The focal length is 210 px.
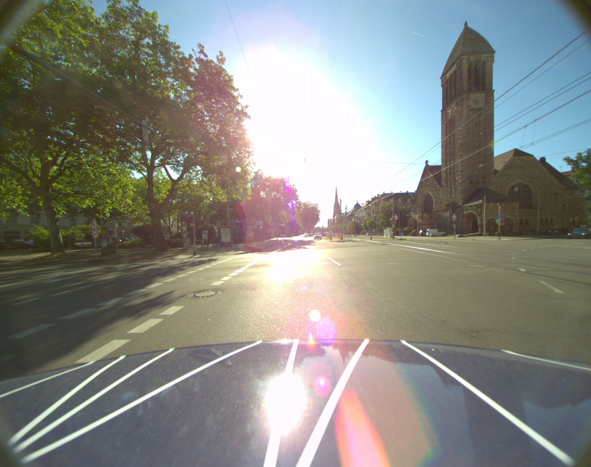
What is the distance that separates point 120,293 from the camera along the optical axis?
607 centimetres

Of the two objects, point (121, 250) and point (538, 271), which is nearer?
point (538, 271)

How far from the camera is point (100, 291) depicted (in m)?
6.43

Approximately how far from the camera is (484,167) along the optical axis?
47.3 m

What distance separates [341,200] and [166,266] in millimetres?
31504

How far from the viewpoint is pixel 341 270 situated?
893 cm

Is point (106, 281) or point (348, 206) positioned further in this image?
point (348, 206)

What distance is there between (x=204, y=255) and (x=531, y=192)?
71.4m

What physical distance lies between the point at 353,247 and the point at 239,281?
1627 centimetres

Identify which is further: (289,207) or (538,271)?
(289,207)

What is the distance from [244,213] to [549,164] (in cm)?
8511

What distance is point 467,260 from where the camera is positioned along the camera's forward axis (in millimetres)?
10747

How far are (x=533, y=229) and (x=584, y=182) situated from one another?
103 feet

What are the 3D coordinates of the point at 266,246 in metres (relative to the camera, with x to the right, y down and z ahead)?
(-3.79, 1.32, 26.27)

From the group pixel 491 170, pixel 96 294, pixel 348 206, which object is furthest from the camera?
pixel 491 170

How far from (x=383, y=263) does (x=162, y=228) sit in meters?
19.8

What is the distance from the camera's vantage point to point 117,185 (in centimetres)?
2411

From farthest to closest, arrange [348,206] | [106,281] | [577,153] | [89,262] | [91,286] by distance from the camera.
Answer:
[577,153] → [348,206] → [89,262] → [106,281] → [91,286]

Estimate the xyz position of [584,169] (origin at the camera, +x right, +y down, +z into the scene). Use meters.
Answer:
(81.48, -18.80, 58.77)

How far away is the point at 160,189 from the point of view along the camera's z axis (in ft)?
80.2

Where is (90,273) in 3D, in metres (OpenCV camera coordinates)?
(-9.50, 1.76, 9.56)

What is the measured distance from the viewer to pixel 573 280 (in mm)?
6538

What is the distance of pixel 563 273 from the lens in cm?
744
